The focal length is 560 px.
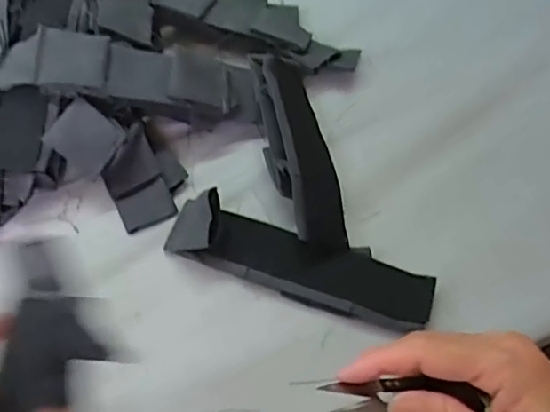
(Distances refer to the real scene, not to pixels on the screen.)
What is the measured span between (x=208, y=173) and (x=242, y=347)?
0.491 feet

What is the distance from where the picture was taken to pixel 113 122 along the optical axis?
442mm

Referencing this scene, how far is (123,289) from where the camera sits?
41.0 cm

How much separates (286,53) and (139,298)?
25.1 centimetres

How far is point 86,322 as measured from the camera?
30.4 cm

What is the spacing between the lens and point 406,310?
1.314 feet

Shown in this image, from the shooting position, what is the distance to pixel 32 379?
0.27 meters

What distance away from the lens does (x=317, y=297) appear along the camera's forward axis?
0.41m

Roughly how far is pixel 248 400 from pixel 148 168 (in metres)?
0.20

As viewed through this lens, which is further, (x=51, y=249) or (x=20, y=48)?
(x=20, y=48)

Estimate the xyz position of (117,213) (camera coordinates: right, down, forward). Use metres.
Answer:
(-0.125, 0.006, 0.448)

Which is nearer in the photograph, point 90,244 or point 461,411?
point 461,411

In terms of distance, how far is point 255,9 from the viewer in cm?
55.0

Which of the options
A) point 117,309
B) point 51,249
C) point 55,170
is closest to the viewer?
point 51,249

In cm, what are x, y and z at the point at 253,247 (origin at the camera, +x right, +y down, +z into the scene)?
(-1.6, 3.2, 43.0)

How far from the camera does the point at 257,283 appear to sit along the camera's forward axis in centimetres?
41.5

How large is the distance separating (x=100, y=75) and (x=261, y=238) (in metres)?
0.17

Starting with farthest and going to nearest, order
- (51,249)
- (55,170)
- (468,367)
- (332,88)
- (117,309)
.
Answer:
(332,88), (55,170), (117,309), (51,249), (468,367)

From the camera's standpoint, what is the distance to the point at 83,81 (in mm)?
424

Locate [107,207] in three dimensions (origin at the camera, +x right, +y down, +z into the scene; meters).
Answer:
(-0.135, 0.001, 0.451)

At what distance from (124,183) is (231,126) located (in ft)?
0.34

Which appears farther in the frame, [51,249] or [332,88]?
[332,88]

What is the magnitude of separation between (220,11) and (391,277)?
295 millimetres
